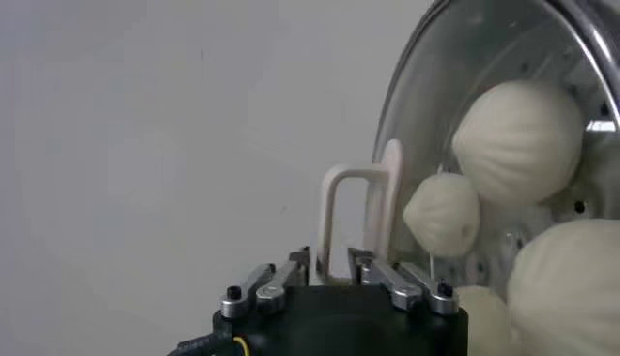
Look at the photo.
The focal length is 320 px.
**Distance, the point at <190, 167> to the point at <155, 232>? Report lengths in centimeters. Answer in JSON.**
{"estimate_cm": 12.3}

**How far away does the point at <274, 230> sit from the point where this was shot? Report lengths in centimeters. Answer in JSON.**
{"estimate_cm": 51.6}

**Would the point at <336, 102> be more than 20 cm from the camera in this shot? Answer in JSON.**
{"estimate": true}

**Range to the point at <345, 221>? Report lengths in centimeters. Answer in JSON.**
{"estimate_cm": 51.9}

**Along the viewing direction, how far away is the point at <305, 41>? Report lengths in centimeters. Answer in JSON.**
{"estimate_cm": 46.7}

